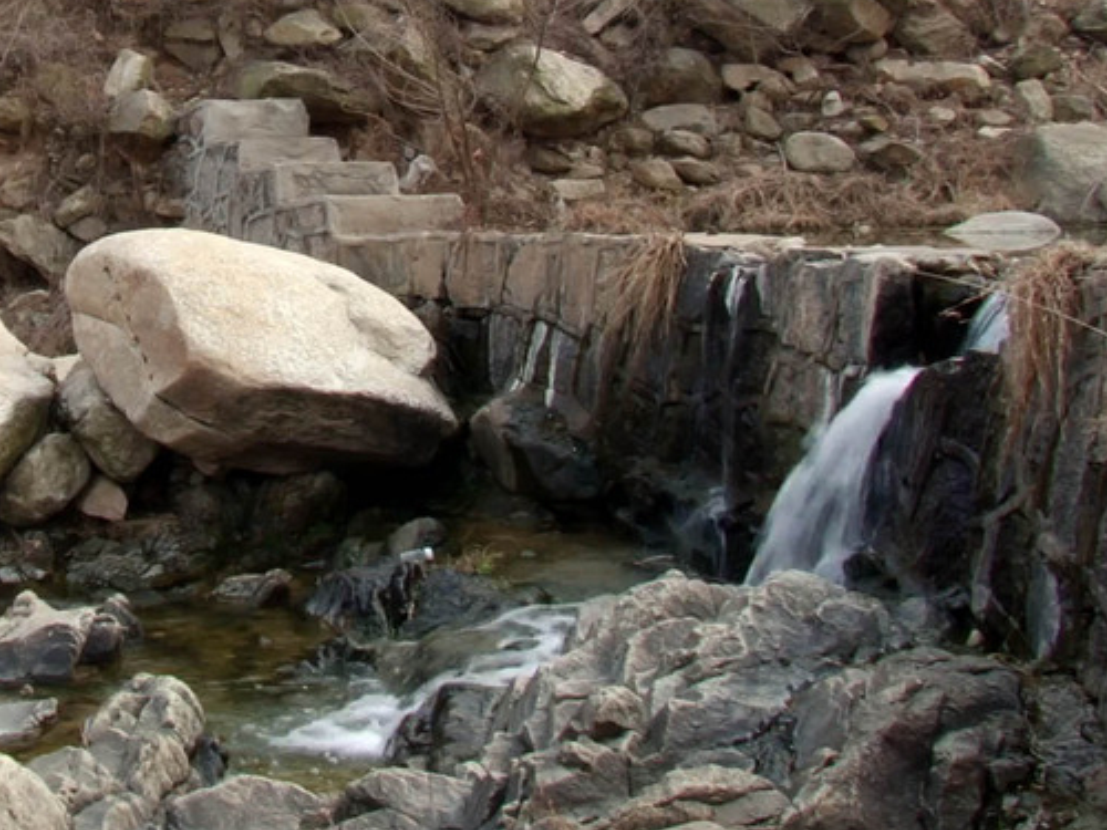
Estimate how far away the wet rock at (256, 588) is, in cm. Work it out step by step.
Opposite edges: (209, 596), (293, 585)
Actual size ~ 32.0 cm
Apparent size = sqrt((293 - 209)**2 + (596 - 585)**2) = 85 px
Focal length ~ 1590 px
Distance from the camera = focal length * actual size / apparent size = 1590 * 32.0 / 85 = 598.6 cm
